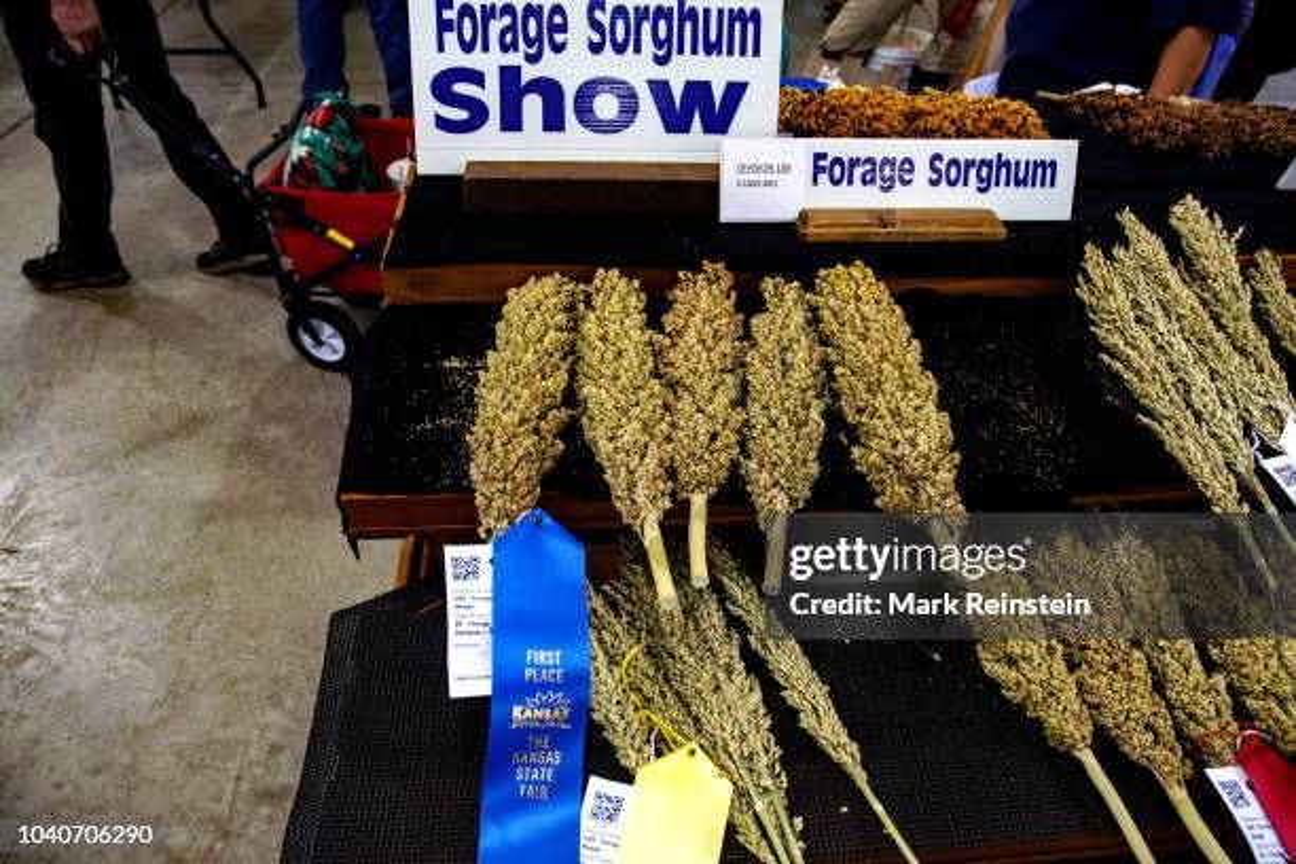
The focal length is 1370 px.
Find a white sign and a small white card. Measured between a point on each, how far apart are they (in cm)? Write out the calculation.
White sign: pixel (894, 176), depth ≈ 173.6 cm
Small white card: pixel (469, 619), depth ≈ 135.9 cm
Offset across the image ≈ 70.8 cm
Depth offset = 173.6 - 135.9 = 37.7 cm
Straight-line distance = √(offset across the image² + depth offset²) = √(70.8² + 37.7²) = 80.2 cm
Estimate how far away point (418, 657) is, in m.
1.43
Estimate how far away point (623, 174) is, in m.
1.76
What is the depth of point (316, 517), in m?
2.38
